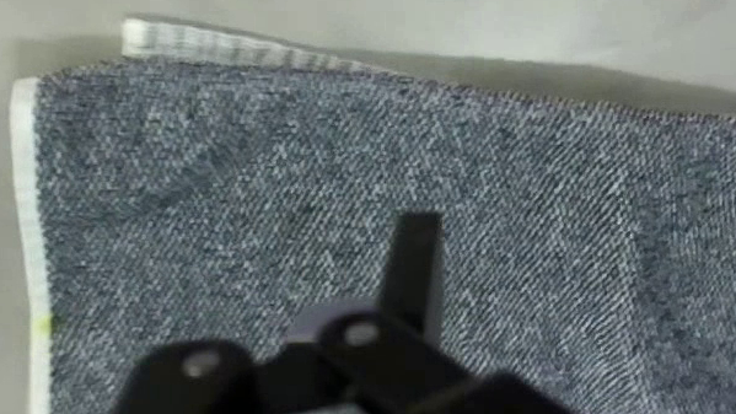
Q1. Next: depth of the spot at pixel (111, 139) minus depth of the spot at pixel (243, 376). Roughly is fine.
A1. 29 centimetres

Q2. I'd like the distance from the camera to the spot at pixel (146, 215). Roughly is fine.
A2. 43 centimetres

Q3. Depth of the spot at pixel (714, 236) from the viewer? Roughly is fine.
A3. 42 centimetres

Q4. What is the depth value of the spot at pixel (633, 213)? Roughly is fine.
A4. 40 centimetres

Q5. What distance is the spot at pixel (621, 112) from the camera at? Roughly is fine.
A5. 38 centimetres

